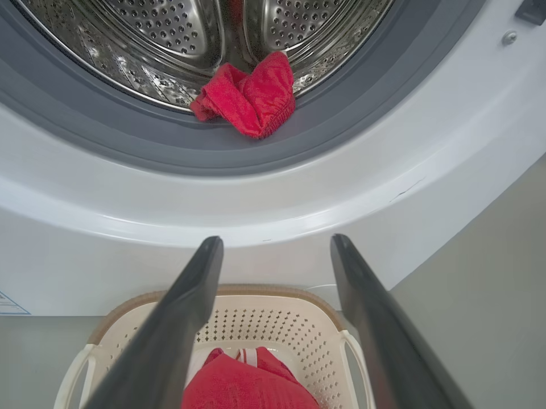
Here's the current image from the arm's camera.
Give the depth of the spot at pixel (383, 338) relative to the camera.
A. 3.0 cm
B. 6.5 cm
B. 6.5 cm
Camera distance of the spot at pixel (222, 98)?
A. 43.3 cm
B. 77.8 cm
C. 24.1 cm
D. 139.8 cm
C. 24.1 cm
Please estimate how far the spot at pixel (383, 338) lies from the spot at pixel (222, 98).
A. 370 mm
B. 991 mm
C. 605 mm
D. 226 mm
D. 226 mm
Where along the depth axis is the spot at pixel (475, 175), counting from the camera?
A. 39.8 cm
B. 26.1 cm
B. 26.1 cm
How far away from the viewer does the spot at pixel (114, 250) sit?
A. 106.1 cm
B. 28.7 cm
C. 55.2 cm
B. 28.7 cm
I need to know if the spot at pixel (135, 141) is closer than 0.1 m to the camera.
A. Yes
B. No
B. No
